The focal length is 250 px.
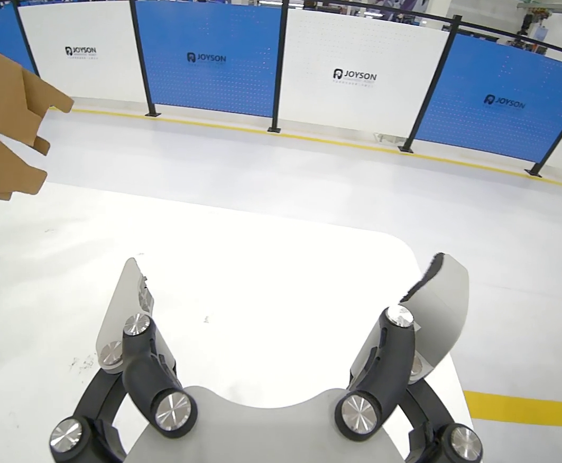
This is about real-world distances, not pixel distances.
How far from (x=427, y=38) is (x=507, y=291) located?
6.610ft

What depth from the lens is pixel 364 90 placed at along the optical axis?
7.498 ft

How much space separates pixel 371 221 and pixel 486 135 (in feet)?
5.98

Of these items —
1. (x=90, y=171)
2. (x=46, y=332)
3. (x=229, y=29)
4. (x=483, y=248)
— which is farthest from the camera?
(x=229, y=29)

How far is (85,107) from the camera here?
2703 millimetres

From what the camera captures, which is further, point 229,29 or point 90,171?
point 229,29

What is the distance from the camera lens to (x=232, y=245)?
42.0 centimetres

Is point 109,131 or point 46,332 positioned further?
point 109,131

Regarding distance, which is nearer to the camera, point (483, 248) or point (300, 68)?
point (483, 248)

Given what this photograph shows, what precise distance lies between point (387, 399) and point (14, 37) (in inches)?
160.48

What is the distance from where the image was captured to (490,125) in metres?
2.33

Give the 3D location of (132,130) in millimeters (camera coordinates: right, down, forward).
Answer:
(-1419, -945, 2349)

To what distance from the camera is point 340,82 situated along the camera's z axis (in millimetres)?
2272

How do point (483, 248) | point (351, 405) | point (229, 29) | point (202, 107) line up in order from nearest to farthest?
point (351, 405)
point (483, 248)
point (229, 29)
point (202, 107)

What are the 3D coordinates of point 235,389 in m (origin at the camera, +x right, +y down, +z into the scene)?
(-0.051, 0.167, 0.256)

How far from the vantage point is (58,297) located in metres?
0.31

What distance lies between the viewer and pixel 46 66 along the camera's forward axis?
97.90 inches

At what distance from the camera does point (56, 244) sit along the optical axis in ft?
1.25

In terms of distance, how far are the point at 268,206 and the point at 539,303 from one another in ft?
5.41

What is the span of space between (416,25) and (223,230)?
2.60m

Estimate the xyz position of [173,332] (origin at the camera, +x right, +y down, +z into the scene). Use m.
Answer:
(-0.134, 0.123, 0.296)

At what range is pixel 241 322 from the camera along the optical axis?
0.32 metres

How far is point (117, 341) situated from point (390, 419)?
0.886 feet
